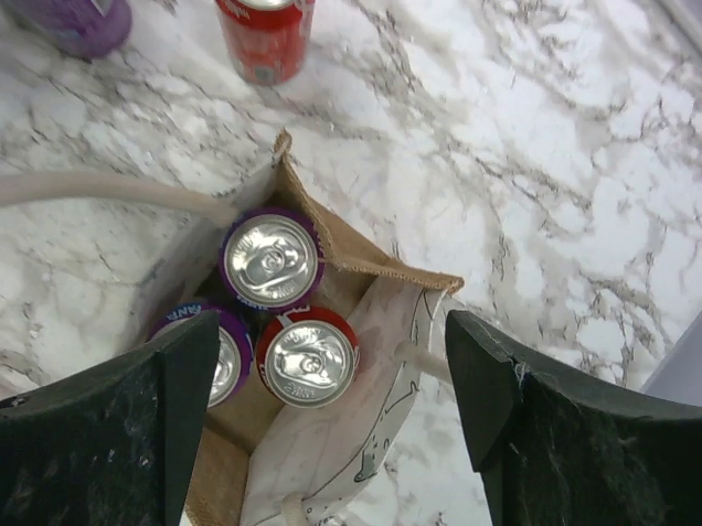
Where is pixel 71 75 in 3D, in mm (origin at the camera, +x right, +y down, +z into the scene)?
(-218, -146, 337)

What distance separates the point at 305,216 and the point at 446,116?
0.20 meters

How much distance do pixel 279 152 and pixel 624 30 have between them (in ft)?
1.32

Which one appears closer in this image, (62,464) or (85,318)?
(62,464)

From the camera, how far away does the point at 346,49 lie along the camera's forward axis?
0.37m

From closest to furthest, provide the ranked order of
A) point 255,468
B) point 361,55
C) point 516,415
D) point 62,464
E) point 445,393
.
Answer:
point 62,464 < point 516,415 < point 255,468 < point 361,55 < point 445,393

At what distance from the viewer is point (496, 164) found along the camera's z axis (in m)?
0.40

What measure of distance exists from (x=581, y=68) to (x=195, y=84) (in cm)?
35.2

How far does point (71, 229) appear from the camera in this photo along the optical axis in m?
0.34

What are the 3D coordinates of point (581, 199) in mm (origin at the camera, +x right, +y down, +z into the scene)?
(222, -62, 415)

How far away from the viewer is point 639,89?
0.42m

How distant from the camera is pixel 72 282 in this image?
0.34 m

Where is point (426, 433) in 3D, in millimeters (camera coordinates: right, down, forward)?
(70, 158, 399)

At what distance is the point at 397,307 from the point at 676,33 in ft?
1.35

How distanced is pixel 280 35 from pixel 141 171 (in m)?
0.16

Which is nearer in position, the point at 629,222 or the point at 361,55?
the point at 361,55

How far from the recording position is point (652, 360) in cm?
43.7

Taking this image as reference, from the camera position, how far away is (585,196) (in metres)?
0.42

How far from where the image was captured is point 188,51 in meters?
0.35

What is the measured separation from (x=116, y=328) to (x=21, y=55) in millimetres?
221

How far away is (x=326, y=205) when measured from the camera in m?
0.37

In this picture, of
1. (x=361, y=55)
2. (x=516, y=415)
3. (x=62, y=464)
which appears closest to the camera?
(x=62, y=464)

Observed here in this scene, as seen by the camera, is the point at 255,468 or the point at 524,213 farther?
the point at 524,213
